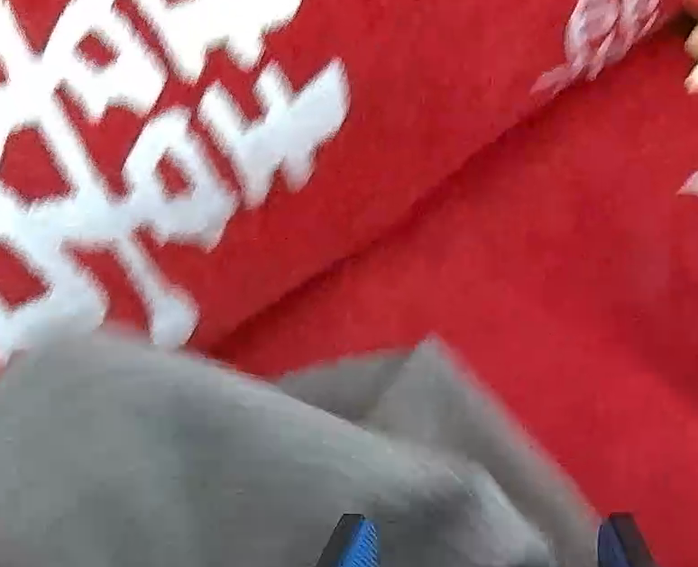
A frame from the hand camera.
Prompt: Are the camera and the spot at [394, 285] separated by more than 20 inches? (Y/N)
Response: N.

Prompt: The spot at [208, 142]: more than 6 inches from the lens or not? (Y/N)
Response: Y.

Prompt: need distance the spot at [656, 327] to the spot at [394, 285]
I need it in inches. Round it.
Response: ~6 inches.

Prompt: Quick check: how far is the spot at [271, 51] from the spot at [208, 142]? I need it in inches. Round it.
Response: ~2 inches.

Prompt: The spot at [100, 28] further away than the spot at [353, 139]? (Y/N)
Response: N.

Prompt: From this vantage point, how far off is the spot at [656, 327]? I need it in inches. Round it.
Response: ~11 inches.

Prompt: Please tell me the depth of the spot at [271, 51] as seen from the camera. I need it in inches. Round it.
Response: ~9 inches.

Prompt: What's the z-distance of the spot at [341, 202] from the camera? I need it in inches. Round it.
Response: ~12 inches.

